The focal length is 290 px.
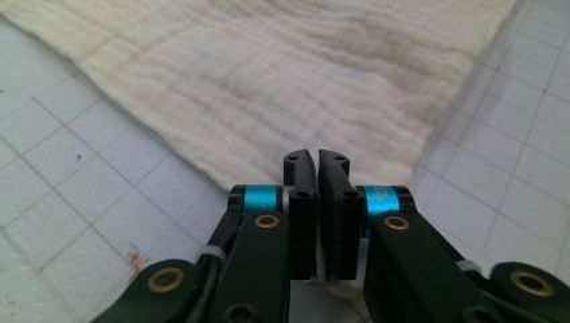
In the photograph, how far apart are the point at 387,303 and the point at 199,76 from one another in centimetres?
12.7

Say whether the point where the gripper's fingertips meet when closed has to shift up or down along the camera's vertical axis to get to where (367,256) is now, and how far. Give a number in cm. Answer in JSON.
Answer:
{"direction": "down", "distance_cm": 1.7}

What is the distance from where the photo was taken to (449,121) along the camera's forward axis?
0.444 feet

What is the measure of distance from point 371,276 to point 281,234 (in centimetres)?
2.7

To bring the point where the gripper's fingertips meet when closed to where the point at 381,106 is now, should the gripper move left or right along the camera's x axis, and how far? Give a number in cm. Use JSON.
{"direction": "right", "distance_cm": 3.6}

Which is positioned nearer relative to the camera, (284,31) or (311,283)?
(311,283)

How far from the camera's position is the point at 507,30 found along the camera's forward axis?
0.557 feet

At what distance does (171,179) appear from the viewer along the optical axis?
11.7cm

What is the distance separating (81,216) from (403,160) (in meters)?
0.129

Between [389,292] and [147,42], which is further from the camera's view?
[147,42]

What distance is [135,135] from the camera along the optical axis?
12.6 cm

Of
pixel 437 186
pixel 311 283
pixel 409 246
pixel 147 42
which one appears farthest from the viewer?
pixel 147 42

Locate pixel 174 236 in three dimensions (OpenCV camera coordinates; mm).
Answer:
(-40, 27, 106)

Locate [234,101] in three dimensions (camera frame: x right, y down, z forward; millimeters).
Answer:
(-24, -28, 137)

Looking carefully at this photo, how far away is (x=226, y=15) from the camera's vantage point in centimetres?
16.9

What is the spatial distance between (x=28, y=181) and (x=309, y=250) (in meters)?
0.115

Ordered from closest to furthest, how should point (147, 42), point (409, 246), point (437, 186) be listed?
point (409, 246)
point (437, 186)
point (147, 42)

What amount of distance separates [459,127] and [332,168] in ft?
0.270

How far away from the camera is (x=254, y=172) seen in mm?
119

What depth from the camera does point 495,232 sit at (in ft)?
0.361

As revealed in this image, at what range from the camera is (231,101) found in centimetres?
13.7

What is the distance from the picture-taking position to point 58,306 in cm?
9.4

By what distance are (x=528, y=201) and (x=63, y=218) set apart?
18.1 cm

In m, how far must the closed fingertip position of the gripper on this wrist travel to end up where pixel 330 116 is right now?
0.037

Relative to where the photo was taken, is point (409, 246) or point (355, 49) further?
point (355, 49)

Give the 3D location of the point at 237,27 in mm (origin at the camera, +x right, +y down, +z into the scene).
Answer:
(-27, -75, 164)

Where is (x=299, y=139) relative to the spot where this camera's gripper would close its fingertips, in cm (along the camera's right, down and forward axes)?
(-0.4, -1.7, 1.4)
